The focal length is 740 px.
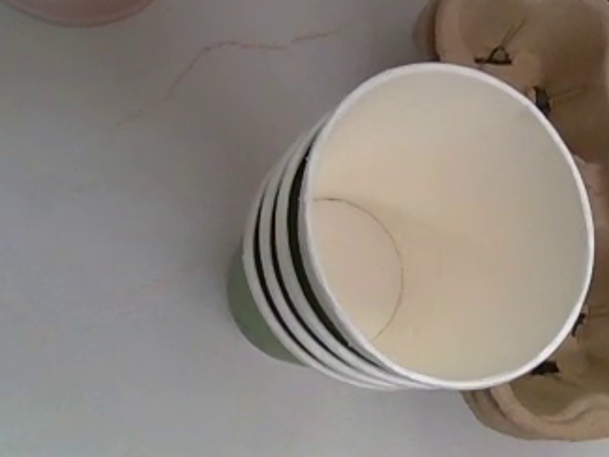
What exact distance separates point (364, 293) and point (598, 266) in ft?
0.41

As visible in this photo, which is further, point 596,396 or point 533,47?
point 533,47

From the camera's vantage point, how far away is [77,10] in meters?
0.33

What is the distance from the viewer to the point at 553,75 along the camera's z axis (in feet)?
1.19

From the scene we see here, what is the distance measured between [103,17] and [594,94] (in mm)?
230

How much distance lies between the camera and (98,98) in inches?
13.18

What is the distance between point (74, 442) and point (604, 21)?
30.3 cm

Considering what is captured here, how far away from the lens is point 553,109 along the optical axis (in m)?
0.36

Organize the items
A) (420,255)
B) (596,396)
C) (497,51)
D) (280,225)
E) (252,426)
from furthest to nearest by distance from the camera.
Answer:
(497,51)
(252,426)
(596,396)
(420,255)
(280,225)

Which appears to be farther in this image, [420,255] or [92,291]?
[92,291]

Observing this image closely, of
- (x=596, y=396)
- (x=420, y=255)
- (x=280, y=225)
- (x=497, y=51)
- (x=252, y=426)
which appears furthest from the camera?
(x=497, y=51)

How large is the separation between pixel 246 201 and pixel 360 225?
6.9 cm

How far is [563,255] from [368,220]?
0.10m

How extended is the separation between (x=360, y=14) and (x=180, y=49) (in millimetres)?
96

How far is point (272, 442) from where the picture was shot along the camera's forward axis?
324 mm

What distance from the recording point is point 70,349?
1.018 feet

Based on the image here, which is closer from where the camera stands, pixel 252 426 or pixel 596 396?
pixel 596 396

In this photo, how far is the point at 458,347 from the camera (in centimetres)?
23.3

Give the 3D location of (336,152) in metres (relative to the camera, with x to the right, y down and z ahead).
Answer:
(0.011, -0.025, 0.245)

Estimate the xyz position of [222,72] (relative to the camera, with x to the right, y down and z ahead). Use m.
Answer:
(-0.038, -0.074, 0.353)

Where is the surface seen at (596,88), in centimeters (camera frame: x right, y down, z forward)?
(14.1, -6.8, 34.3)

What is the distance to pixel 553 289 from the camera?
209mm

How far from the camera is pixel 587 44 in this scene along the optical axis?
34.9cm
